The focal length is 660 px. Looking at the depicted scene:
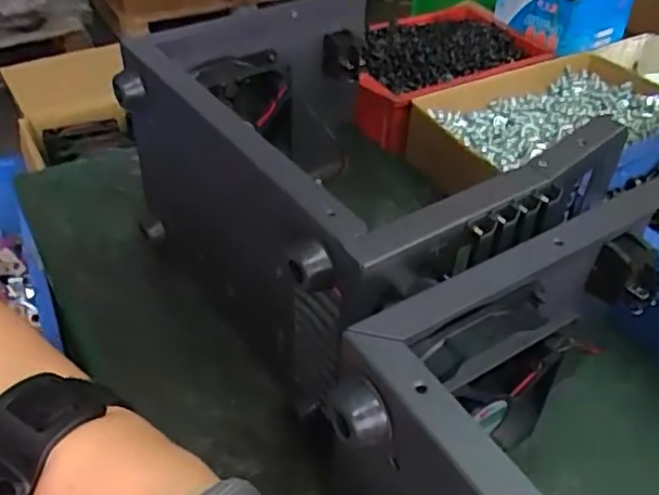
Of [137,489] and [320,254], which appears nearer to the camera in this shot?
[137,489]

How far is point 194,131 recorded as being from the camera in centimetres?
33.9

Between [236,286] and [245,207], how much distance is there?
71 mm

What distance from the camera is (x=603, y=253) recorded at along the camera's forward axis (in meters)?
0.312

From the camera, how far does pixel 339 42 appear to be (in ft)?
1.540

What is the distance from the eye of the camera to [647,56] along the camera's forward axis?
69.3 cm

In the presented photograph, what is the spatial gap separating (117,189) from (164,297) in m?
0.129

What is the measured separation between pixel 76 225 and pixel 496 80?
36.8 centimetres

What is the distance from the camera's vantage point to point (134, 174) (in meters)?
0.534

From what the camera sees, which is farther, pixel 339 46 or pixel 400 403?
pixel 339 46

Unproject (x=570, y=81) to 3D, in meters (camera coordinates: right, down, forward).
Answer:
(0.222, -0.153, 0.613)

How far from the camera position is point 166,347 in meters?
0.415

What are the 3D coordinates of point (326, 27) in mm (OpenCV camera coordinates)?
(-3, -156, 470)

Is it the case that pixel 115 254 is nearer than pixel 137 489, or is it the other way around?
pixel 137 489

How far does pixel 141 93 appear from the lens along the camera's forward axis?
1.234 ft

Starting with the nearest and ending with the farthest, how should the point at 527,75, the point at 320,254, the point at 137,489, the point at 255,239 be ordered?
the point at 137,489
the point at 320,254
the point at 255,239
the point at 527,75

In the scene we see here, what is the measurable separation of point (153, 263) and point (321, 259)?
21.8 centimetres

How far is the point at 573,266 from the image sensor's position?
30.8cm

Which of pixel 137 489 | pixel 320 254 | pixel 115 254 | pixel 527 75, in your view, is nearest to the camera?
pixel 137 489

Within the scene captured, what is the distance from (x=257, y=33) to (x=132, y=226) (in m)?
0.163

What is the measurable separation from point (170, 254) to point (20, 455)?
20.9 cm

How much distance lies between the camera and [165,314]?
43.3cm

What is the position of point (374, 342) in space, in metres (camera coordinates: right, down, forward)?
(0.015, 0.032, 0.220)
